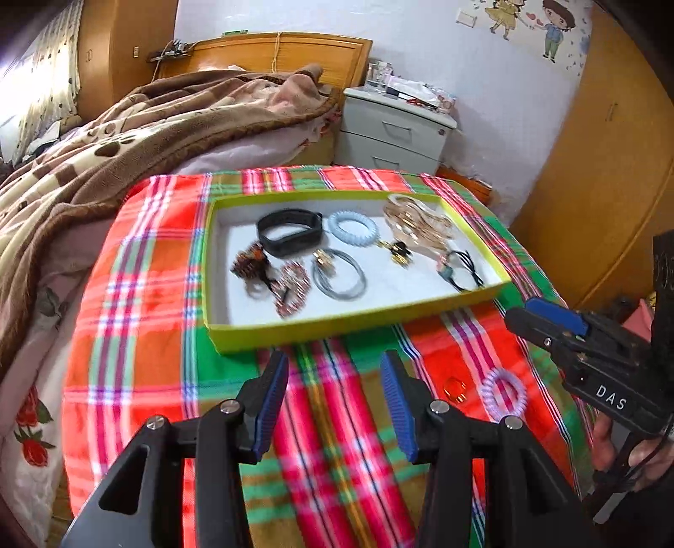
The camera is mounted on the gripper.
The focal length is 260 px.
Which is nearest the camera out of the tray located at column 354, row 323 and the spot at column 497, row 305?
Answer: The tray located at column 354, row 323.
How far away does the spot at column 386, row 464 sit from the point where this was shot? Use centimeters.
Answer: Approximately 13.5 cm.
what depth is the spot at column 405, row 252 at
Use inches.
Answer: Approximately 9.8 in.
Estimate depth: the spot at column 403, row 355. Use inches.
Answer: Approximately 7.4 in.
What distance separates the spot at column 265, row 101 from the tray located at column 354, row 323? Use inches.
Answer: Approximately 37.3 in.
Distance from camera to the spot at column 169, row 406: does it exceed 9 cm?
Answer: Yes.
